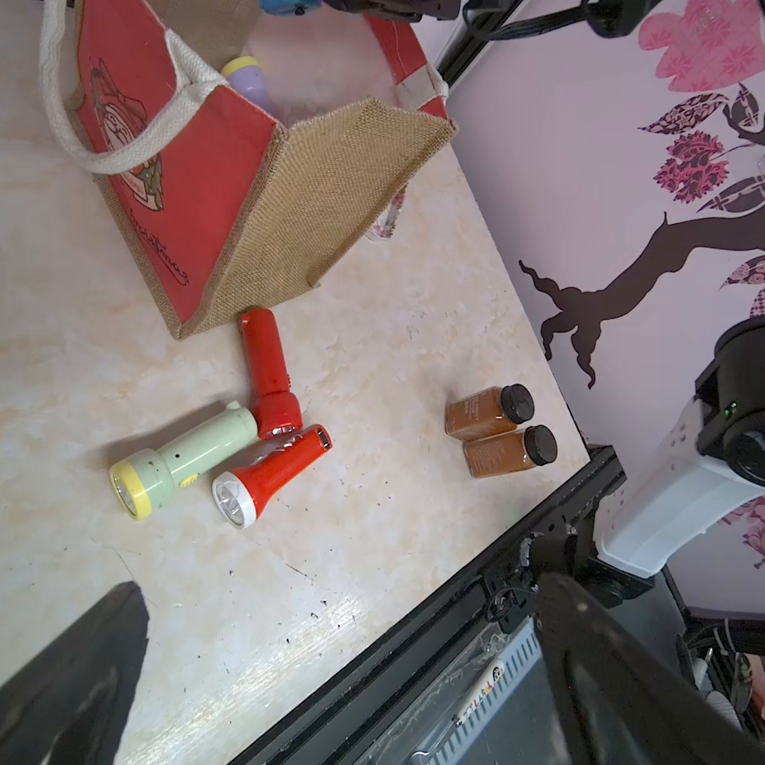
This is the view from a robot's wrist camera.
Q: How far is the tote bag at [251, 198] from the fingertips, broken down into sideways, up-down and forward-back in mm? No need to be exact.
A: 55mm left, 55mm up, 225mm forward
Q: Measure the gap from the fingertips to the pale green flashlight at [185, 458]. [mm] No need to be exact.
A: 280mm
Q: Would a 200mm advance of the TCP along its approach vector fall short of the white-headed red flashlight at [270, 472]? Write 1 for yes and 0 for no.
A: 1
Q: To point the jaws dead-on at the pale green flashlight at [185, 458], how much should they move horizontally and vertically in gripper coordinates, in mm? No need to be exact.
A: 123mm left, 130mm down
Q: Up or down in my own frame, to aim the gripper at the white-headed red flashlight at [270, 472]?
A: down
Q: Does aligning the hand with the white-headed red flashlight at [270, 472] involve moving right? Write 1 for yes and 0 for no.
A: 0
